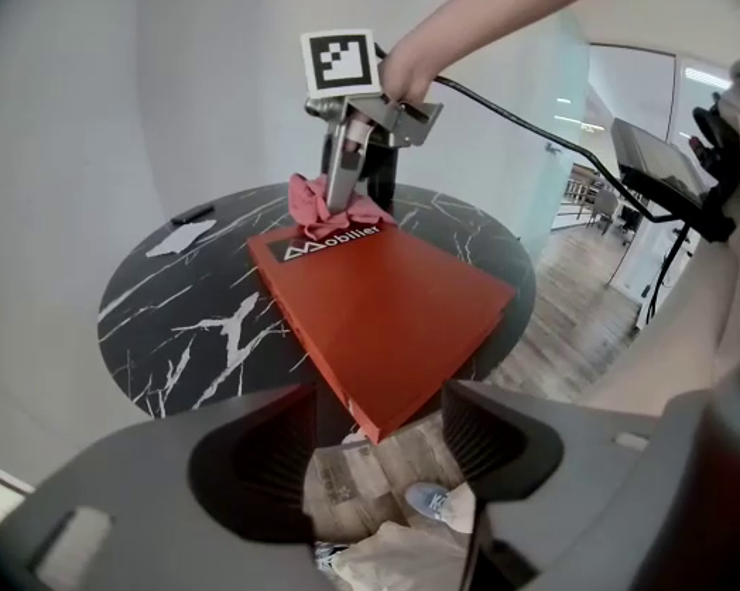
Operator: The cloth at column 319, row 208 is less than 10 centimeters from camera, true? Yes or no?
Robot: No
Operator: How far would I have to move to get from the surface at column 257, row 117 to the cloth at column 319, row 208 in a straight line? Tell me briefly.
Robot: Around 79.0 centimeters, point to point.
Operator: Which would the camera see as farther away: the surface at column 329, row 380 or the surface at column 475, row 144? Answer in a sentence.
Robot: I think the surface at column 475, row 144.
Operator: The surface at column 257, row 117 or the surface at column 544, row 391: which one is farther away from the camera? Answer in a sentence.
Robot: The surface at column 544, row 391 is deeper.
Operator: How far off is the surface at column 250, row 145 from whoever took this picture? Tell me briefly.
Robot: About 67.5 centimeters.
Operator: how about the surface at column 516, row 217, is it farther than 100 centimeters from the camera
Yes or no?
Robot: Yes
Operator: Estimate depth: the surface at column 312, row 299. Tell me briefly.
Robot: Somewhere near 16.1 centimeters.
